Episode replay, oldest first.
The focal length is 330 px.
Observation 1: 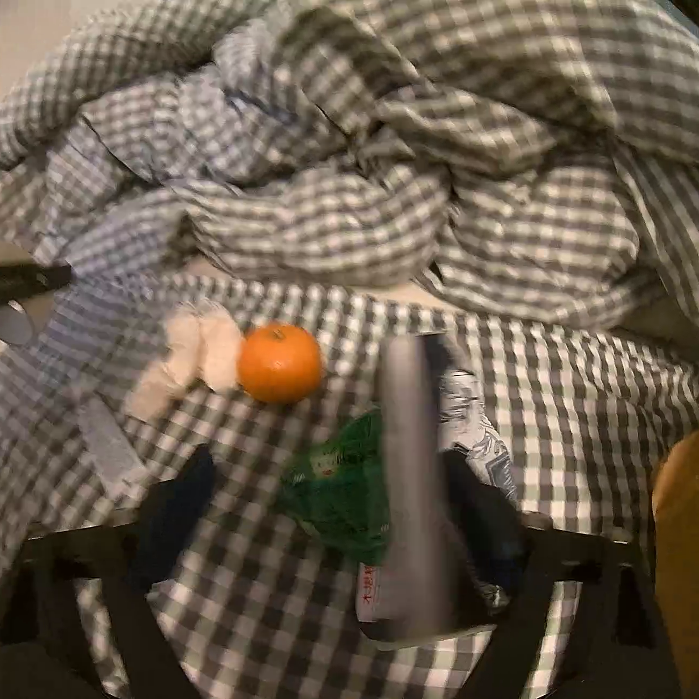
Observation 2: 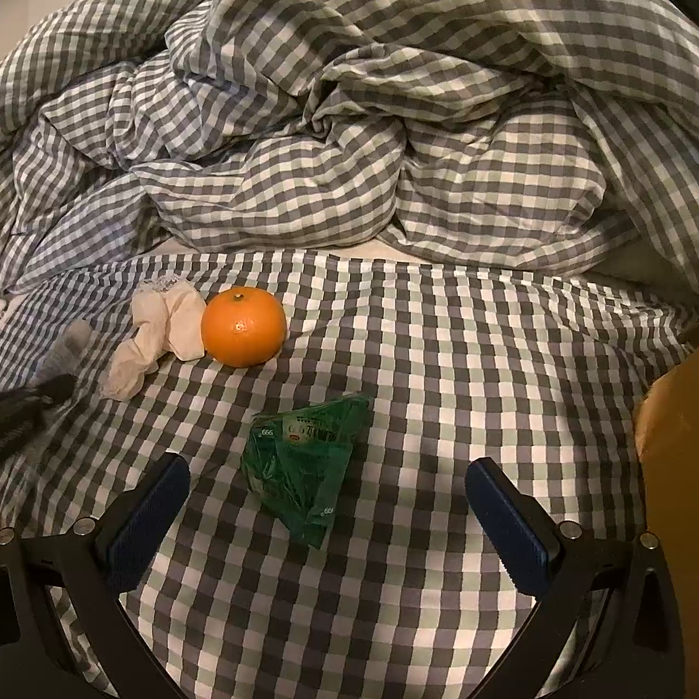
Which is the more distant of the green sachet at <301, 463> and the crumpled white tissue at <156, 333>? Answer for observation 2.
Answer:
It's the crumpled white tissue.
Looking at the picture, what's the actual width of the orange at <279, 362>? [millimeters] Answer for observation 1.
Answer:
About 54 millimeters.
